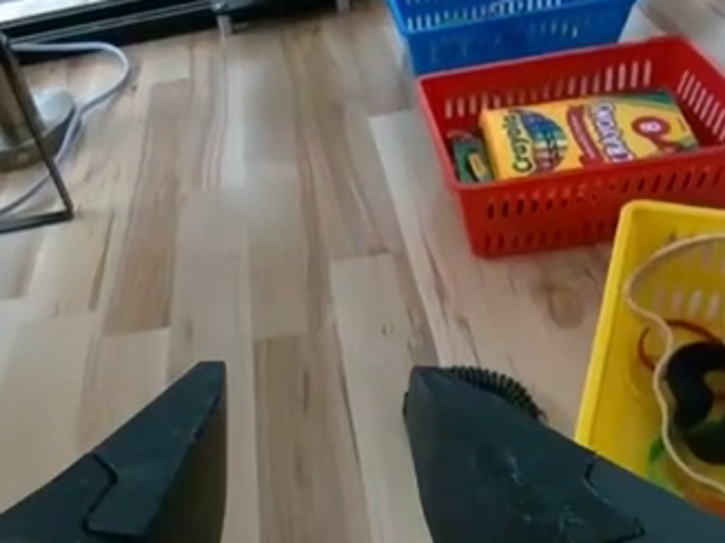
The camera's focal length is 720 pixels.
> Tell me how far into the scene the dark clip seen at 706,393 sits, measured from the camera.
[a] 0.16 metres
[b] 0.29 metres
b
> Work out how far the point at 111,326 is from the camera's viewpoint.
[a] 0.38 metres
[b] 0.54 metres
a
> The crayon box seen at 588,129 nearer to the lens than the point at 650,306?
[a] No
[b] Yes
a
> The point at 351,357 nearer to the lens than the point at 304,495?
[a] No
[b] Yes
a
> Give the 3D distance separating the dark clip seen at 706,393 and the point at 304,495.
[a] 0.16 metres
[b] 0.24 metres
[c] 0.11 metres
a
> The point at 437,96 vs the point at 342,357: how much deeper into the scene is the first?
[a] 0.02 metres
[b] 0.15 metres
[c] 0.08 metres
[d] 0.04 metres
c
